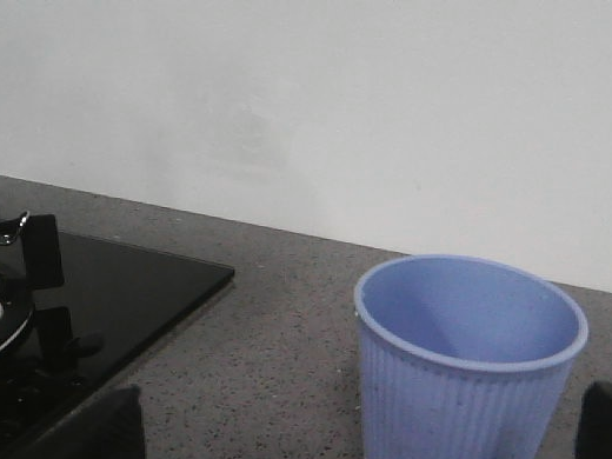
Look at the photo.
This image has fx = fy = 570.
The pale blue ribbed cup at x=471, y=341 sideways from the fingers: how far?
Answer:
44 mm right.
If the gripper moves 88 mm in the direction it points, is it still short of the pale blue ribbed cup at x=471, y=341, or not?
Answer:
Yes.
